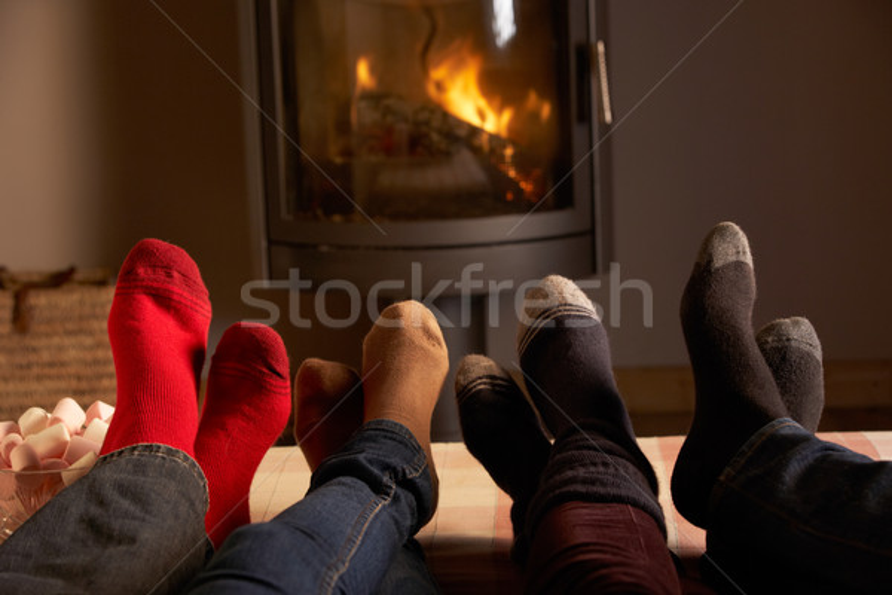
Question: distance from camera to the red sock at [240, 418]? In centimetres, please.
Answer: 118.9 centimetres.

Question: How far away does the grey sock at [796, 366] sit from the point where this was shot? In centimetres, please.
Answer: 121.4 centimetres.

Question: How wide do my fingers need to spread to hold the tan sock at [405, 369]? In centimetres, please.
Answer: 8.0 centimetres.

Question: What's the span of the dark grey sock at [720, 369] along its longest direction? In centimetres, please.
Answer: 24.2 centimetres.

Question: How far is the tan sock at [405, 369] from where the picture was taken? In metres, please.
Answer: 1.297 metres.

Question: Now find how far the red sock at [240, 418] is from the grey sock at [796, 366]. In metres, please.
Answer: 0.481 metres.

